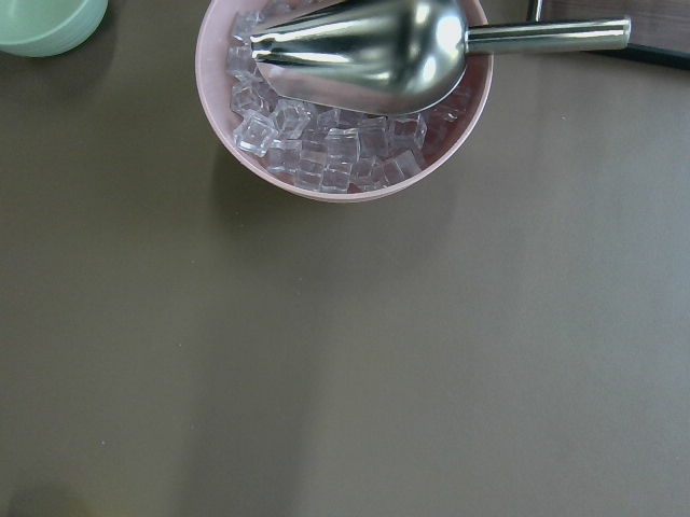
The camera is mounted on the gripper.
Pixel 344,469 sits 38 cm from the camera.
Measured from the camera, the farther of pixel 12,173 and the pink ice bowl located at 345,141 is pixel 12,173.
Going straight from pixel 630,458 to pixel 217,265 covers 36 cm.
In this image, the depth of pixel 88,229 is roughly 42 cm.
